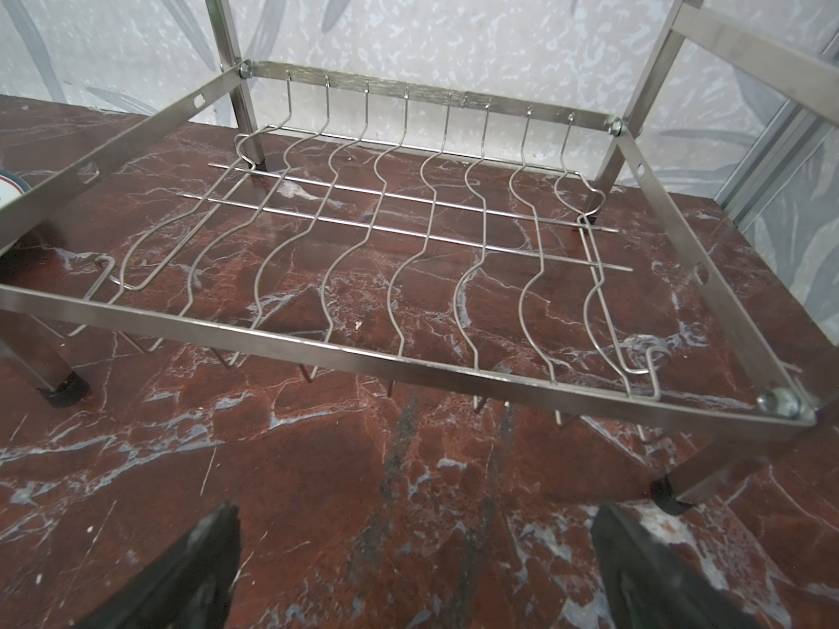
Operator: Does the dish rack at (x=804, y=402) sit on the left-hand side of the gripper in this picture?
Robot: No.
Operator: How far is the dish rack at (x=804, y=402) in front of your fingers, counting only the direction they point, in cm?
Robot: Something like 3.1 centimetres.
